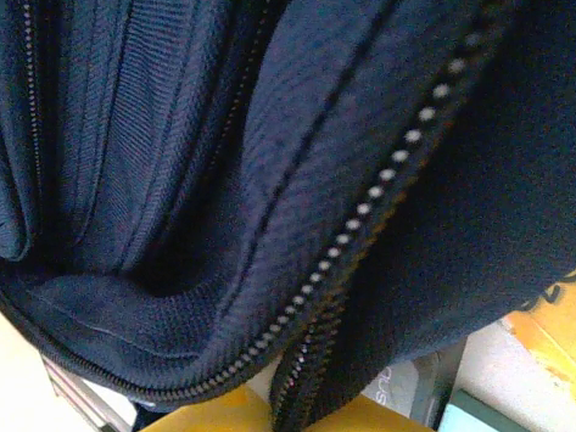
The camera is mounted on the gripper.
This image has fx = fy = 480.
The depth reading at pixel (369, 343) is 6.7 cm.
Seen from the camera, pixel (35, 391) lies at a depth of 68.2 cm.
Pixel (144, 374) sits 7.7 cm from the camera.
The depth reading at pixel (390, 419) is 7.3 cm.
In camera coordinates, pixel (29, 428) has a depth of 67.9 cm.
